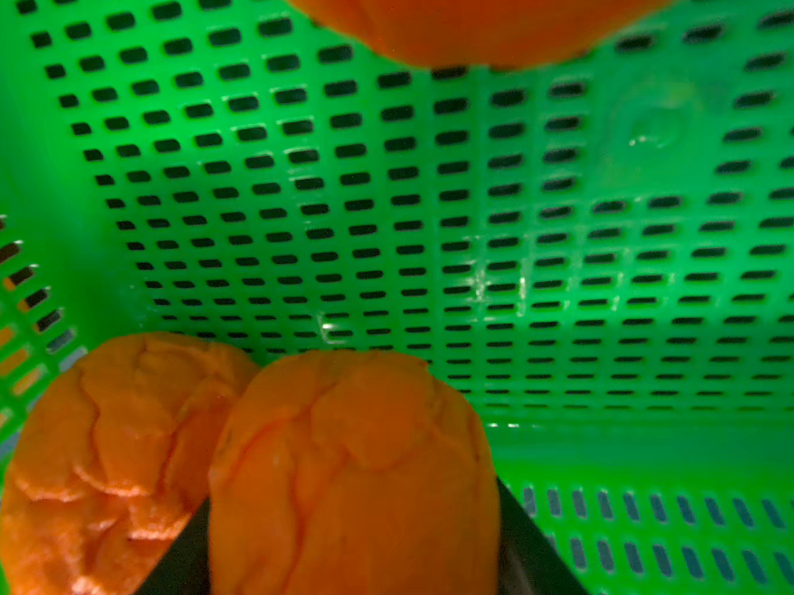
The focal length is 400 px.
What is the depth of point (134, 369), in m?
0.11
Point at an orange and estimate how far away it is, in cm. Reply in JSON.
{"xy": [357, 517], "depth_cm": 6.2}
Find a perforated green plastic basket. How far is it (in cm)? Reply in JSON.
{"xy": [89, 150], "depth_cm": 10.9}
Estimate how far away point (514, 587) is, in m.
0.07
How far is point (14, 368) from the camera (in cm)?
11.2
